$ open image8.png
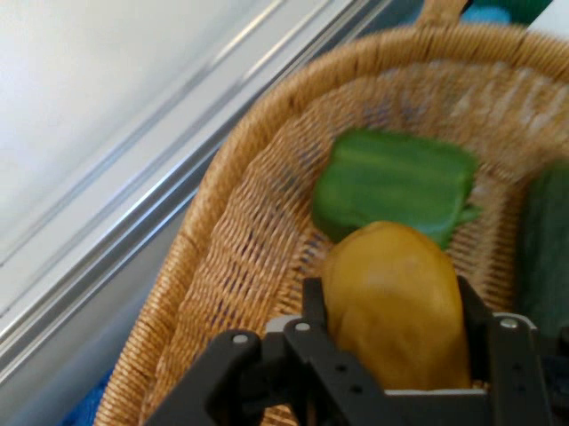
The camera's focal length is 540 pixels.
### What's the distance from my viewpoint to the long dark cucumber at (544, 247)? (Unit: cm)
27.8 cm

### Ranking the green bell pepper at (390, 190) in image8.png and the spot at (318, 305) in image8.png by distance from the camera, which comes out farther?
the green bell pepper at (390, 190) in image8.png

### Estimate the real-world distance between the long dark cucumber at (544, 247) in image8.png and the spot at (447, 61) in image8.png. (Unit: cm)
11.7 cm

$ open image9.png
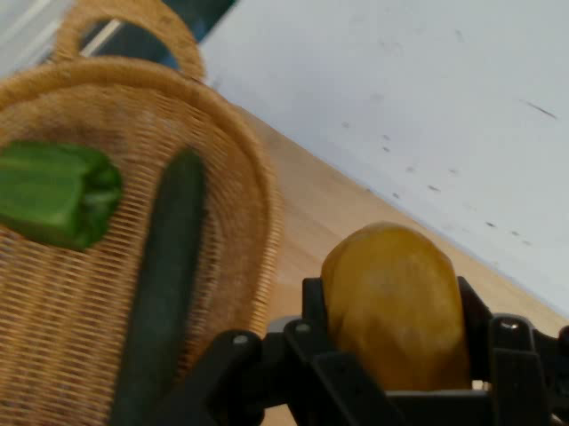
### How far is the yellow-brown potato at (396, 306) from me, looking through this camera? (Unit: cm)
14.8 cm

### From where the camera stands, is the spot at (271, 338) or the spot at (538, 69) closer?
the spot at (271, 338)

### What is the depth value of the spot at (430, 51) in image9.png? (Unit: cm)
49.2 cm

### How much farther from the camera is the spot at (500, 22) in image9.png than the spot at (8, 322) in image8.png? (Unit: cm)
13.0 cm

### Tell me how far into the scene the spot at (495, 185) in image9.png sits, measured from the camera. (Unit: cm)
43.8 cm

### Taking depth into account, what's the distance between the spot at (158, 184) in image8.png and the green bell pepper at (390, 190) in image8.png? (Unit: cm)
19.1 cm

